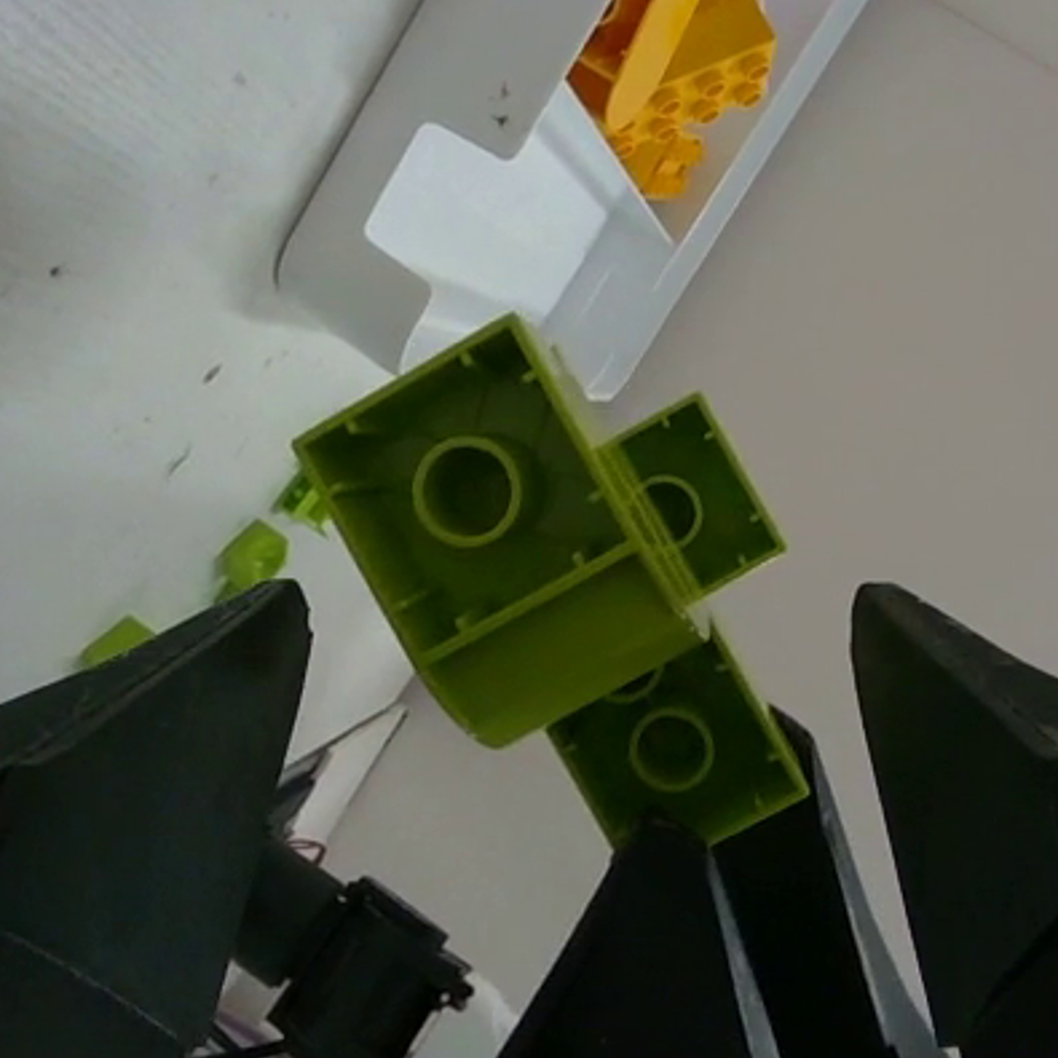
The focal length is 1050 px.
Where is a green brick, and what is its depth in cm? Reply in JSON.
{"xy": [684, 745], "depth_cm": 16.1}
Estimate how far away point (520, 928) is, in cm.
85.8
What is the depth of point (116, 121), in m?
0.170
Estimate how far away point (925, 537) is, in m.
0.841
